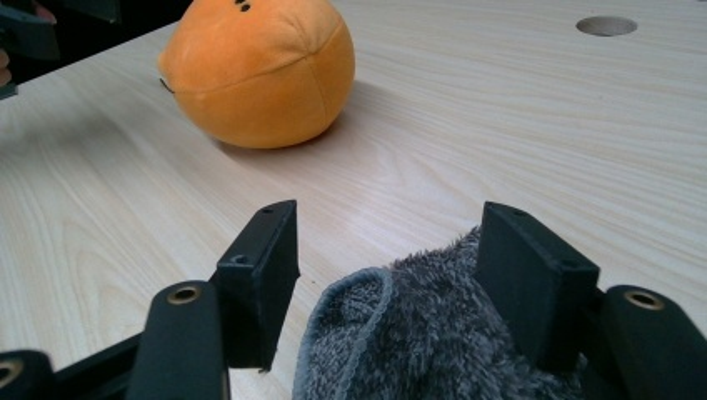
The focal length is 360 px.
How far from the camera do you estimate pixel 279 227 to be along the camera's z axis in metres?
0.087

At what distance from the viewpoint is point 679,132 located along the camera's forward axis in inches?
8.77

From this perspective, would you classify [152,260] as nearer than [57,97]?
Yes

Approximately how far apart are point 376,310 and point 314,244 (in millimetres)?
82

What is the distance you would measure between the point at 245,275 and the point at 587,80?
0.310 m

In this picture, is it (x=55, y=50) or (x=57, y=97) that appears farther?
(x=57, y=97)

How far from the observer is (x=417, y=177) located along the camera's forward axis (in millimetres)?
231

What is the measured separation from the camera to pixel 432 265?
150 mm

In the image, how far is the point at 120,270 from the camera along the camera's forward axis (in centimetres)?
21.3

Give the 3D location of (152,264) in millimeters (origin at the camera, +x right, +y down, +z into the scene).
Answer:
(-118, 38, 213)

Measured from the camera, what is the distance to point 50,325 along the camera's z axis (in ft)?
0.631

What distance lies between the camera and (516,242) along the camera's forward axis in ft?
0.279

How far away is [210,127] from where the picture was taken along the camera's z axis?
0.798 ft

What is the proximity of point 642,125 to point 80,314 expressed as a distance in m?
0.354

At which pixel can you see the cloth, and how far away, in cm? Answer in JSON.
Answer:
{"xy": [417, 332], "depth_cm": 13.6}

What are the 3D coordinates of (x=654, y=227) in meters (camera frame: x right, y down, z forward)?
(0.149, 0.014, 0.178)

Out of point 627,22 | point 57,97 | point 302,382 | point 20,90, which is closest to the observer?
point 302,382

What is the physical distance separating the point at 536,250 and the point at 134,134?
35.7 cm
